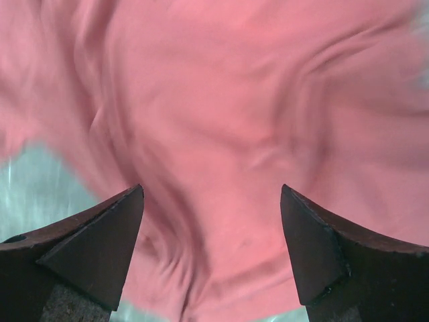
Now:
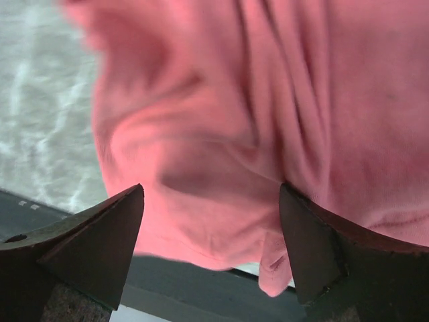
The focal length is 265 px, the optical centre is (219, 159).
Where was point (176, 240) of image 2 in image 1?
out of view
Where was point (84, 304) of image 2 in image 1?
on the gripper
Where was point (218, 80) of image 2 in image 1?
[188, 251]
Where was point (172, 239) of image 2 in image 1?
out of view
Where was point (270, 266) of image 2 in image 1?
out of view
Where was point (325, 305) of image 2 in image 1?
on the gripper
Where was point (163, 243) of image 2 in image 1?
out of view
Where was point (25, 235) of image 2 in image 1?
on the gripper
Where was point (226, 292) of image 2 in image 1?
out of view
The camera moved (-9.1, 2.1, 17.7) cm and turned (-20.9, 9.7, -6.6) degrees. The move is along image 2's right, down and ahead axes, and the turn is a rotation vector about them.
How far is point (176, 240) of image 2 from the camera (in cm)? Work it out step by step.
Match in image 1: out of view, so can't triangulate
Depth ≈ 18.7 cm
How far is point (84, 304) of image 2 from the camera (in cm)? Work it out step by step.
Match in image 1: it moves with the camera, so can't triangulate
Depth ≈ 8.5 cm
